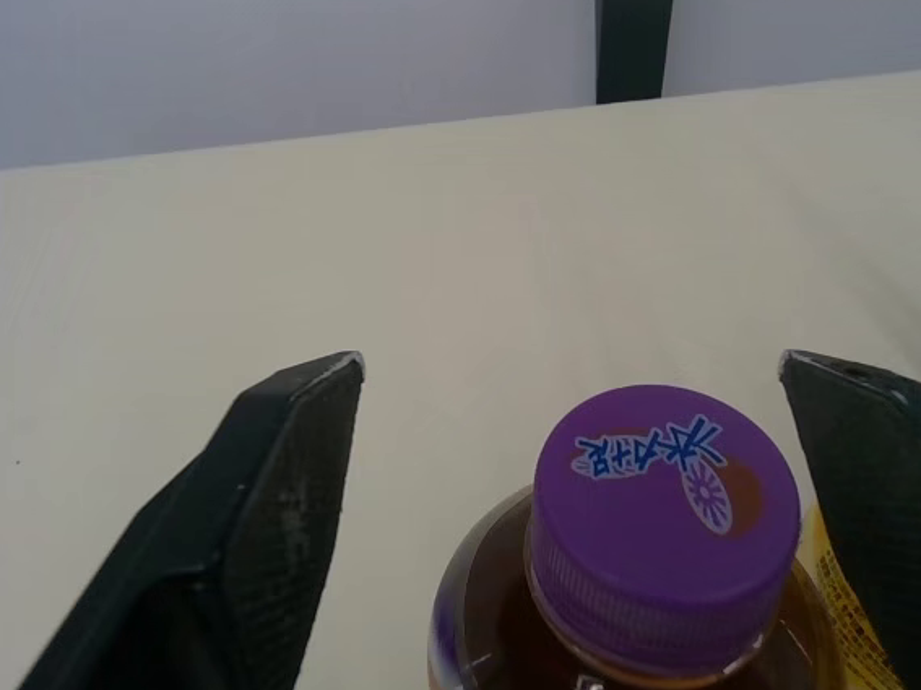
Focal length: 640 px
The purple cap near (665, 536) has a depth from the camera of 7cm.
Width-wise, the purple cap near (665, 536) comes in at 3cm.
